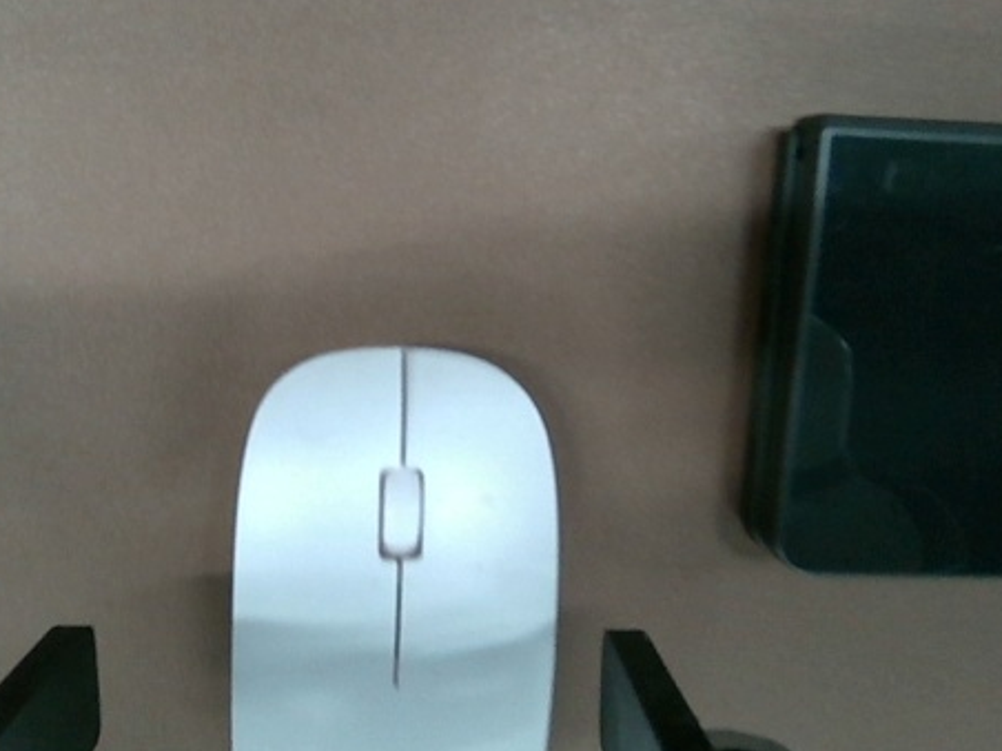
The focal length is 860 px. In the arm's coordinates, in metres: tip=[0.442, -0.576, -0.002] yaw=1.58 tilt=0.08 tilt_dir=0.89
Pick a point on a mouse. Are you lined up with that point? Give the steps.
Mouse: at (400, 492)
Spot straight below the gripper: (349, 681)
Offset right in the image ≈ 0.009 m
Offset up in the image ≈ 0.043 m
Image right, in the arm's axes = (cos(yaw), sin(yaw)) = (cos(1.58), sin(1.58)) = (-0.009, 1.000)
Image up, in the arm's axes = (-sin(yaw), cos(yaw)) = (-1.000, -0.009)
Move = offset right · image right + offset up · image up = 0.009 · (-0.009, 1.000) + 0.043 · (-1.000, -0.009) = (-0.043, 0.009) m
Goal = tip + move = (0.442, -0.576) + (-0.043, 0.009) = (0.399, -0.567) m
Length of the move = √((-0.043)² + 0.009²) = 0.044 m
Lined up (within 0.02 m)? 0.044 ≥ 0.02, so no
